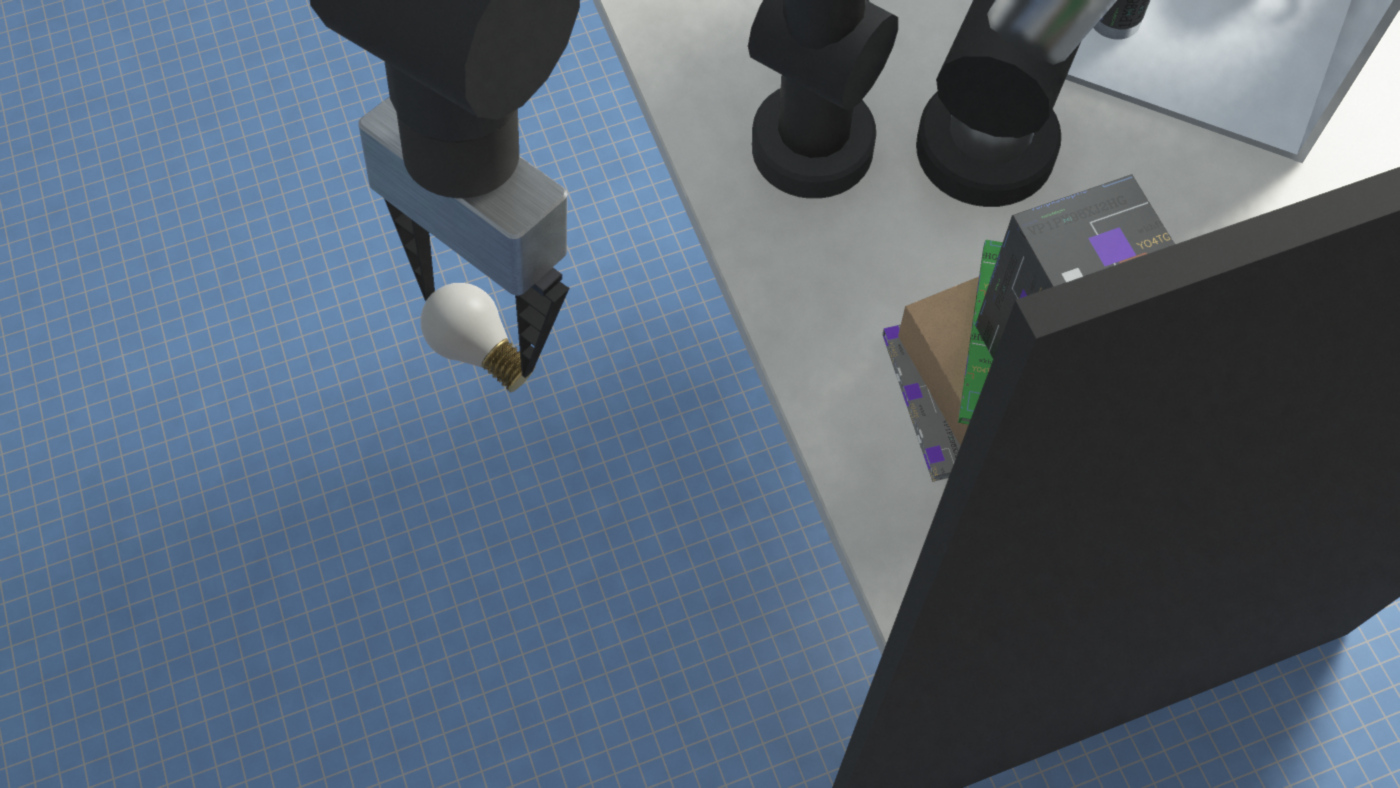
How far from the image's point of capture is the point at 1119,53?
55.06 inches

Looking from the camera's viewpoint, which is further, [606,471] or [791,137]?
[606,471]

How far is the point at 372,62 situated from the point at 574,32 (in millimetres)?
350

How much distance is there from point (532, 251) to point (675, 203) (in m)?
1.56

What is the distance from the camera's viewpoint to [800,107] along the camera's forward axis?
1259mm

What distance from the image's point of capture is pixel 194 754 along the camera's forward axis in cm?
196.5

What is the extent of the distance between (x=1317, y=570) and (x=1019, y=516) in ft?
2.37

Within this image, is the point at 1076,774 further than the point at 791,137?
Yes

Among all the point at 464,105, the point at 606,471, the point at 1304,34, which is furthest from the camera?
the point at 606,471

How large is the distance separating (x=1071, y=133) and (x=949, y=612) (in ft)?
1.89

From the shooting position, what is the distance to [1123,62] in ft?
4.57

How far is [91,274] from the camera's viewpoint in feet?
7.53

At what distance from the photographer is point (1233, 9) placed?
1.42m

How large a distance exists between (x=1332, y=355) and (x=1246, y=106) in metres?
0.65

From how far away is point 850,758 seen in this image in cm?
144.6

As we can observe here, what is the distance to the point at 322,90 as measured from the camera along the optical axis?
8.023ft

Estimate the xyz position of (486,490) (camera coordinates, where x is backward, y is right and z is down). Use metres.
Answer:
(-2.126, -0.315, 0.143)

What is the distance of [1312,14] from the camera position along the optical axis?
1416 millimetres

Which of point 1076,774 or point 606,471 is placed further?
point 606,471

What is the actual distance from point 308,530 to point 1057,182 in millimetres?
1246

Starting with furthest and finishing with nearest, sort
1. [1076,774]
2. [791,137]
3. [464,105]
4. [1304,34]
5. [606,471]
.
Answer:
[606,471] → [1076,774] → [1304,34] → [791,137] → [464,105]

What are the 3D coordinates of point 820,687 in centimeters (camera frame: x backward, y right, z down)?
(-199.3, 16.7, 40.6)

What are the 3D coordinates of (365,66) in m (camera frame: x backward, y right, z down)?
(-2.466, -0.573, -0.561)
